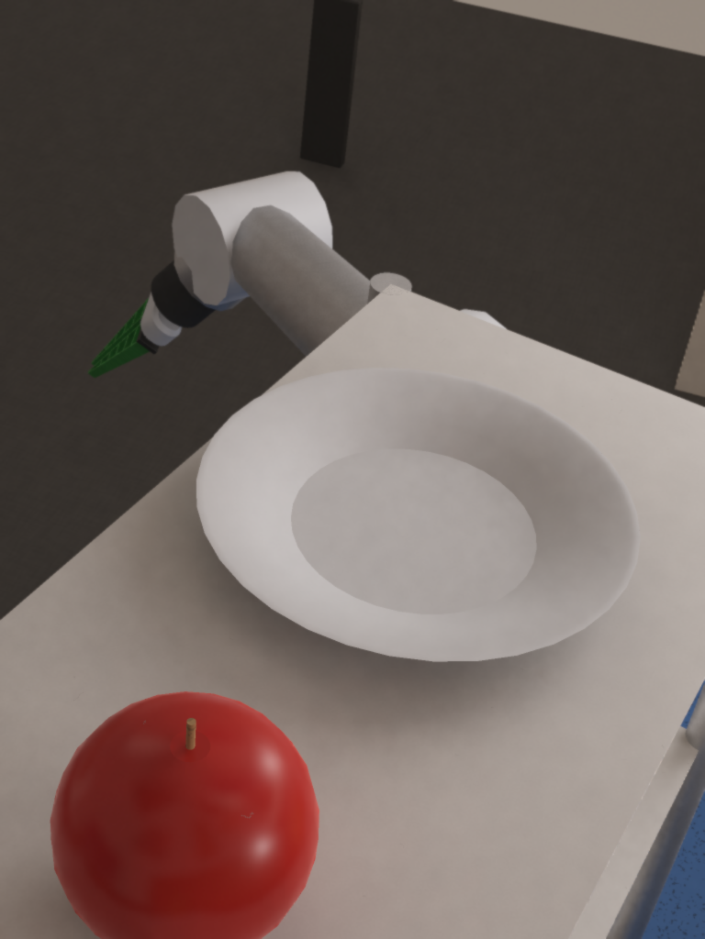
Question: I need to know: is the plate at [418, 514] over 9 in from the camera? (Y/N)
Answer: Y

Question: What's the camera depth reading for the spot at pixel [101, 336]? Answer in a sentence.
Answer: Measured from the camera, the spot at pixel [101, 336] is 124.5 in away.

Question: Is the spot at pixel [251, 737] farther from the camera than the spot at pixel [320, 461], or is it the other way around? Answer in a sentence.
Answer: In terms of distance to the camera, between the spot at pixel [251, 737] and the spot at pixel [320, 461] the larger belongs to the spot at pixel [320, 461].

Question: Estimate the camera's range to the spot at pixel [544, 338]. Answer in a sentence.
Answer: The estimated depth of the spot at pixel [544, 338] from the camera is 131.9 in.

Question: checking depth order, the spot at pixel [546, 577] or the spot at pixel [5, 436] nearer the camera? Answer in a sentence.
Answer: Out of the spot at pixel [546, 577] and the spot at pixel [5, 436], closest to the camera is the spot at pixel [546, 577].

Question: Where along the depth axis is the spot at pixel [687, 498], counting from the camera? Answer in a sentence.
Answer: The distance from the camera to the spot at pixel [687, 498] is 23.5 in.

